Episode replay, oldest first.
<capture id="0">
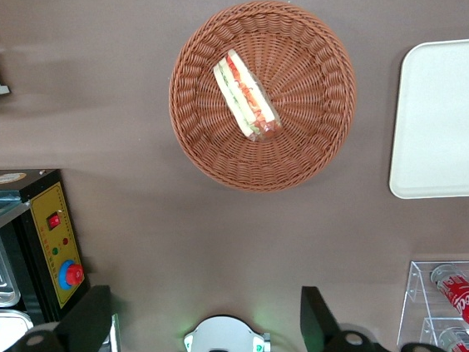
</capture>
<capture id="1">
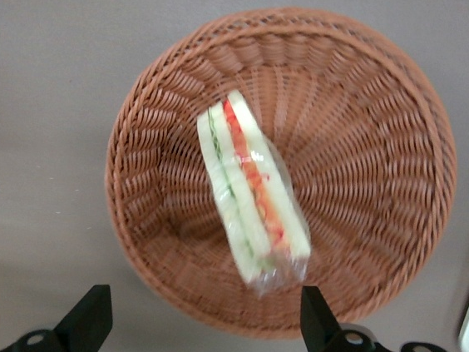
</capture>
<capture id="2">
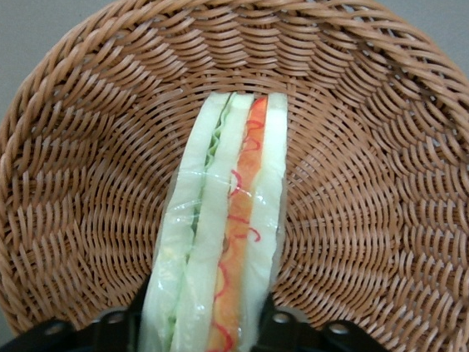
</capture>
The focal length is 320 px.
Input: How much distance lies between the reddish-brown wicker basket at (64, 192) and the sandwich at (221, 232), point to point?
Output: Around 13.0 cm.
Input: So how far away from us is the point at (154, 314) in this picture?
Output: Around 11.7 cm.
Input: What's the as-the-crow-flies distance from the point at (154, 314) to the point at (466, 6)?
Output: Around 24.7 cm.
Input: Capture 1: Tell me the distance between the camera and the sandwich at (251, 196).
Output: Around 22.7 cm.
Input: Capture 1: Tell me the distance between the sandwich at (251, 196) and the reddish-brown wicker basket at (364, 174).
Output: Around 13.5 cm.
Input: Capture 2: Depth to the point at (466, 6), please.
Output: Around 20.2 cm.
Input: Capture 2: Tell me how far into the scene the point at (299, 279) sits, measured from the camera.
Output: Around 22.2 cm.
